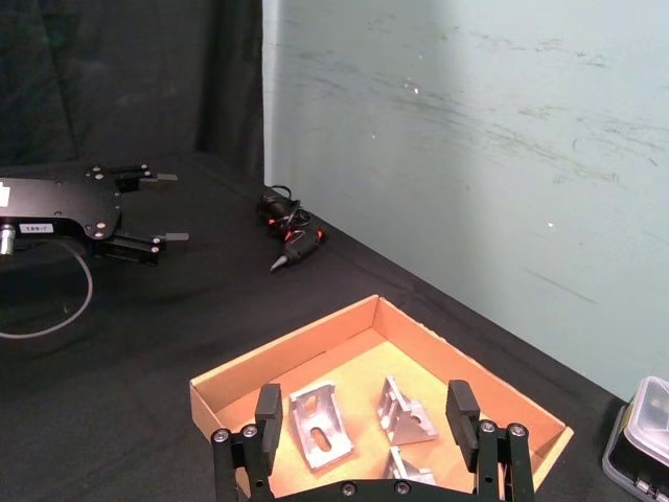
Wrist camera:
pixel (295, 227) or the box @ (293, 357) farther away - pixel (295, 227)
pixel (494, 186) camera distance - 70 centimeters
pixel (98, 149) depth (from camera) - 80 centimeters
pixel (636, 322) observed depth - 59 centimeters
